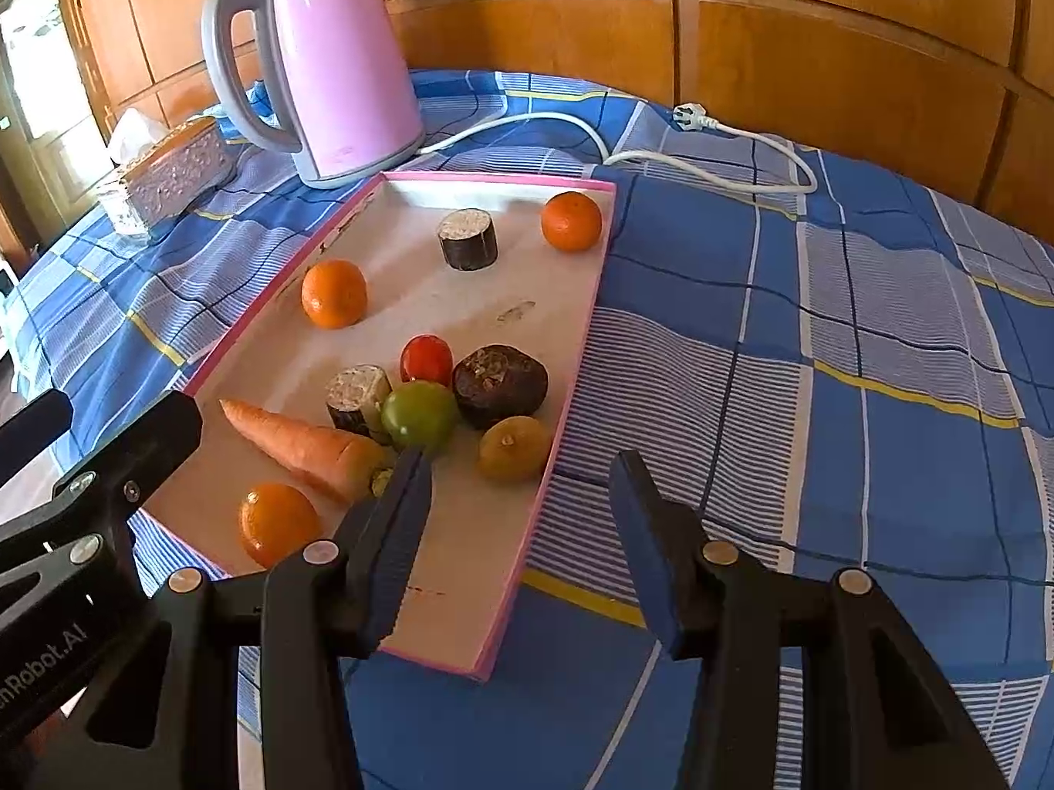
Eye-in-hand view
- would the yellow fruit at pixel <514, 451> be more than 0.5 inches across
= yep
- What's the 3D distance the yellow fruit at pixel <514, 451> to the green fruit at pixel <420, 413> in inches? Leave out the unit.
= 1.6
- Please tell me the depth of the carrot as seen from the camera. [inches] Leave out the unit.
= 6.6
